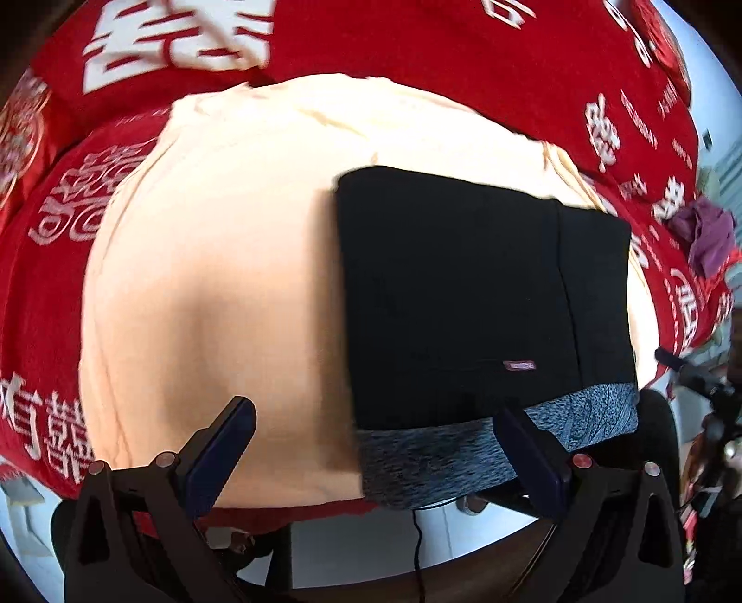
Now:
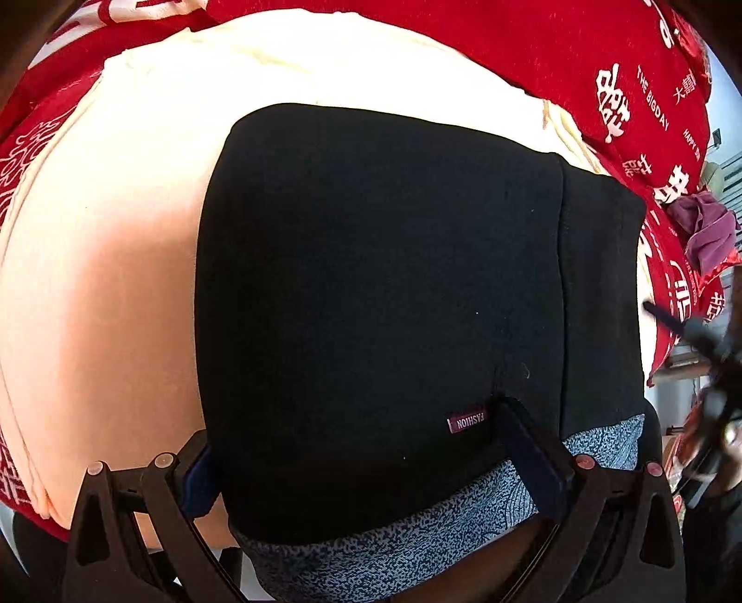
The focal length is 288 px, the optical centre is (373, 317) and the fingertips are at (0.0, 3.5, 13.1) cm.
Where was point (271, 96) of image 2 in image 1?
[340, 157]
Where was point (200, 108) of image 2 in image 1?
[282, 160]
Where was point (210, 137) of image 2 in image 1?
[297, 186]
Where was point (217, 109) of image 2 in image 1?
[295, 162]
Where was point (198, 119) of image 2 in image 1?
[284, 169]
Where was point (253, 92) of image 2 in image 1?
[323, 151]
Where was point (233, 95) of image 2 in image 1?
[305, 151]
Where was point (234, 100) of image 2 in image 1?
[308, 156]
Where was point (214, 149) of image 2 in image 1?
[306, 194]
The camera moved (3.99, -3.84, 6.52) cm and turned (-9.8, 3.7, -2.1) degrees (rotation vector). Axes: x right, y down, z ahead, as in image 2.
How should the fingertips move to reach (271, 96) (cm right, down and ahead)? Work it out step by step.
In image 1: (340, 157)
Lens distortion: too large to triangulate
Depth ≈ 17.2 cm
Right of the camera ≈ -8.3 cm
Down from the camera ≈ -18.0 cm
Offset = (right, down, depth) - fingertips = (-8.3, -18.0, 17.2) - (0.0, 3.5, 13.1) = (-8.3, -21.5, 4.1) cm
Between the fingers? no
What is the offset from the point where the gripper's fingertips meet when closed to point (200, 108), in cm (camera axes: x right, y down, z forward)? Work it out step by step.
In image 1: (282, 160)
Lens distortion: too large to triangulate
Depth ≈ 14.8 cm
Right of the camera ≈ -13.4 cm
Down from the camera ≈ -16.3 cm
Offset = (right, down, depth) - fingertips = (-13.4, -16.3, 14.8) - (0.0, 3.5, 13.1) = (-13.4, -19.8, 1.7) cm
Between the fingers? no
